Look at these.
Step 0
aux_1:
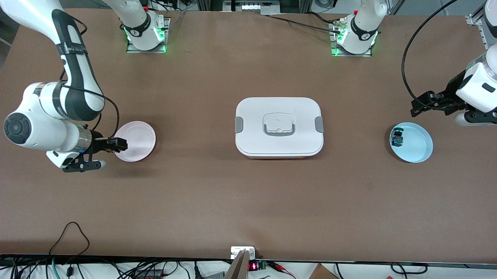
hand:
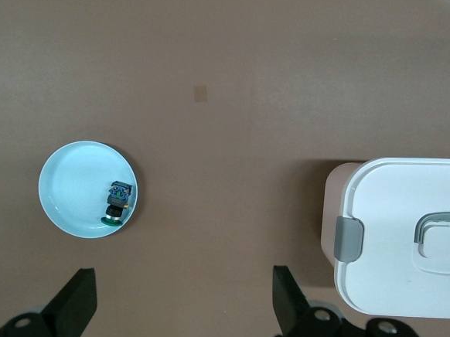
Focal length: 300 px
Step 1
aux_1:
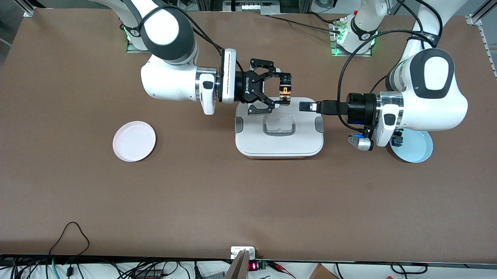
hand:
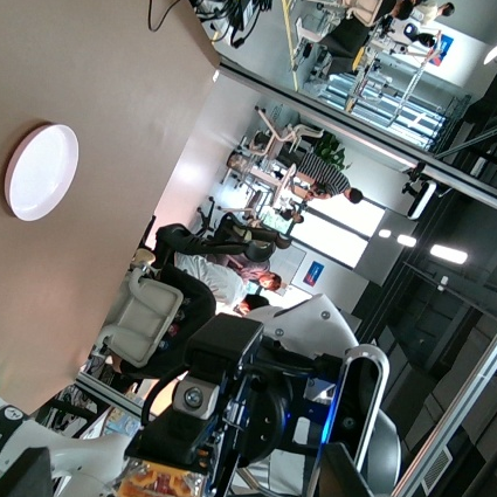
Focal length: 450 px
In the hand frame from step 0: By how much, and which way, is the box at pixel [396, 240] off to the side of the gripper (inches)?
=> right 11.2
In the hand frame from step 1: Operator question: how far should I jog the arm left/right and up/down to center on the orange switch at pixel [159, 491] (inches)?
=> left 0.4 / down 0.6
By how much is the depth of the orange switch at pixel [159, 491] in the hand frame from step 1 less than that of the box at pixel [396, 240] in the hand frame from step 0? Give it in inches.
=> 10.2
